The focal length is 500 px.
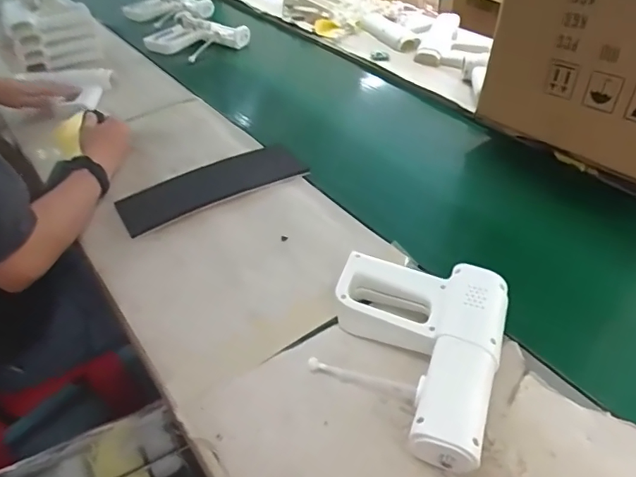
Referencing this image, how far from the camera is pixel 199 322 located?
1.808 feet

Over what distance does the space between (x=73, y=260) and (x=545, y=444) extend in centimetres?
63.9

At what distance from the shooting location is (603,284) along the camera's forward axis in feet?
2.848

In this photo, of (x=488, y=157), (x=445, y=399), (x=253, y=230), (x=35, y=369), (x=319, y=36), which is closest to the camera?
(x=445, y=399)

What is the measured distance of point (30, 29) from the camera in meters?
1.668

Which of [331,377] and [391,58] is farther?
[391,58]

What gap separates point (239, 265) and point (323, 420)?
221mm

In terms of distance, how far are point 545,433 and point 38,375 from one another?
30.14 inches

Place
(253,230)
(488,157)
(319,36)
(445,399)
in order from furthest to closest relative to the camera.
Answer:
1. (319,36)
2. (488,157)
3. (253,230)
4. (445,399)

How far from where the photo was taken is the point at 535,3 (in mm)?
788

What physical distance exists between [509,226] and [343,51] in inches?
24.67

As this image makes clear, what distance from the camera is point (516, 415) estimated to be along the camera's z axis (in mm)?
495

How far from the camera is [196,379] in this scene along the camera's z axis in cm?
53.6

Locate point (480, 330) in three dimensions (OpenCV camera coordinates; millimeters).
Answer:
(164, 93, 504)

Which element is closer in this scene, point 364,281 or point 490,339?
point 490,339

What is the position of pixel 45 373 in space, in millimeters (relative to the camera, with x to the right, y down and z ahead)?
(-454, 225, 834)

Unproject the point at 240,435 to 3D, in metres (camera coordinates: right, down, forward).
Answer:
(-0.077, 0.195, 0.495)

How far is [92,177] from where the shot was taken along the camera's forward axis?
801 mm

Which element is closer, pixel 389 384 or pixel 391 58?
pixel 389 384

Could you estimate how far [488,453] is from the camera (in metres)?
0.469

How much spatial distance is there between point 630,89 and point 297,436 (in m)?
0.649

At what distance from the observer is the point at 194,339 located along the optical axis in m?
0.547

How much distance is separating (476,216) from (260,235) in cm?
54.9
